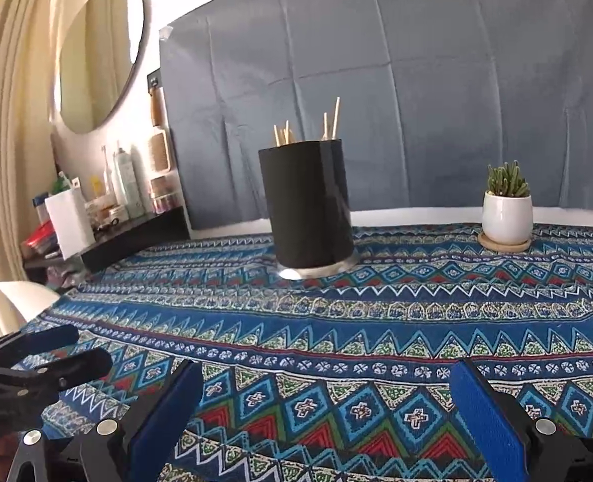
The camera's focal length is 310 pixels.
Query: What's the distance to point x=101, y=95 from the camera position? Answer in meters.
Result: 0.818 m
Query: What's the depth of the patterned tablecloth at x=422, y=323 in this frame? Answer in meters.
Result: 0.241 m
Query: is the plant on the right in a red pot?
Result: No, the plant's pot is white.
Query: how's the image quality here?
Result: a bit soft, bright on the left
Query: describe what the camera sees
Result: A gripper's view over a patterned cloth with a dark cylinder holding thin sticks and a small potted plant, with a grey sheet behind and a cluttered shelf and mirror to the left.
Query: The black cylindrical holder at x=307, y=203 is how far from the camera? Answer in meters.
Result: 0.357 m
